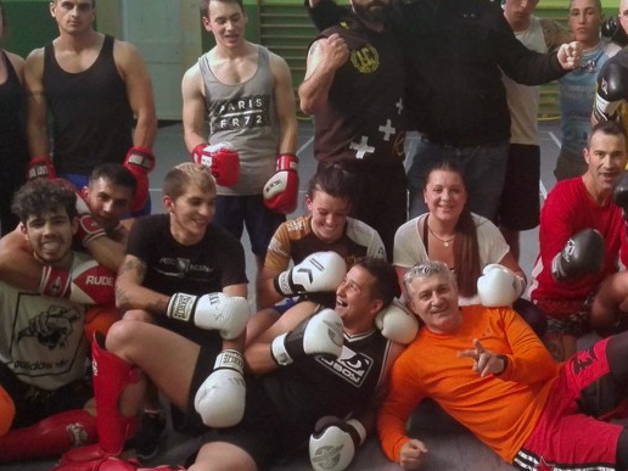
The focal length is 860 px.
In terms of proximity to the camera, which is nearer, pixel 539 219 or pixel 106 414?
pixel 106 414

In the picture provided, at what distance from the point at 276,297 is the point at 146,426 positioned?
2.30 ft

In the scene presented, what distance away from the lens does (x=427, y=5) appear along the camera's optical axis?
372cm

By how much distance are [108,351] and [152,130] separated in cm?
123

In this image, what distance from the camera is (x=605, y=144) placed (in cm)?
330

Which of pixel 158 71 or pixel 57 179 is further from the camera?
pixel 158 71

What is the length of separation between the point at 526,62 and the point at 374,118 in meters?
0.78

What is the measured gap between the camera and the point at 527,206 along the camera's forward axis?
4.08 m

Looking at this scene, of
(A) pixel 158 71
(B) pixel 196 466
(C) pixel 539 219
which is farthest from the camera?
(A) pixel 158 71

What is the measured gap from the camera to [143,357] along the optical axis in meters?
2.97

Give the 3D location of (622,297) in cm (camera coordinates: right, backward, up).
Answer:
(125, -336, -26)

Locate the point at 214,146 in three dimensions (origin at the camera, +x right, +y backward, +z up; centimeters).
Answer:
(-41, -371, 38)

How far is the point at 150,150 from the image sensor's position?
12.5 feet

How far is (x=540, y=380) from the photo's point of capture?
9.46 ft

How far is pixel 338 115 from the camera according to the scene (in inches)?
145

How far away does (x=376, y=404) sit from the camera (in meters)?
3.27

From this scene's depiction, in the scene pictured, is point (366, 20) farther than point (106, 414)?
Yes

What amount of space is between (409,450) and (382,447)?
6.9 inches

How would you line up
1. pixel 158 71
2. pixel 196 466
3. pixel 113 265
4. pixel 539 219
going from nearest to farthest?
pixel 196 466 → pixel 113 265 → pixel 539 219 → pixel 158 71

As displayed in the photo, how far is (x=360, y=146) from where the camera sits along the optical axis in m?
3.65

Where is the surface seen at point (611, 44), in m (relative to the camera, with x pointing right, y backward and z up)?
(1.58, -4.36, 1.02)

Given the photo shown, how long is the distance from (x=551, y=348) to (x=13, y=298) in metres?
2.11

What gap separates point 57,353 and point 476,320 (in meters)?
1.54
